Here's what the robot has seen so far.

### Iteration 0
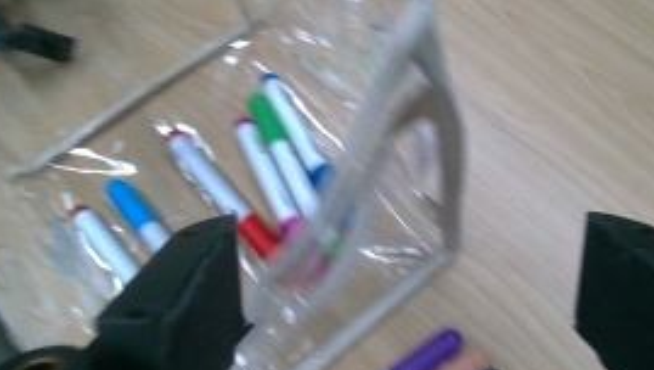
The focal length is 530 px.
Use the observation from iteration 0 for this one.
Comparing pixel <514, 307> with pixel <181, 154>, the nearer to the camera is pixel <514, 307>.
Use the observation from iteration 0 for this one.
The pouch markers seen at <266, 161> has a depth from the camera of 363 mm.

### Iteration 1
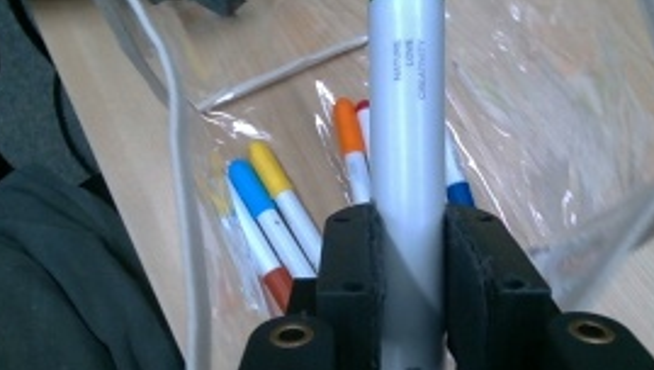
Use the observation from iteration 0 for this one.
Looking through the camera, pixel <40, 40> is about 406 mm away.
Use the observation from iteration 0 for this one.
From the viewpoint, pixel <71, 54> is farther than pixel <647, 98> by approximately 71 mm.
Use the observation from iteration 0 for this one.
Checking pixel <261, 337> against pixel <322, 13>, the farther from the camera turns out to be pixel <322, 13>.
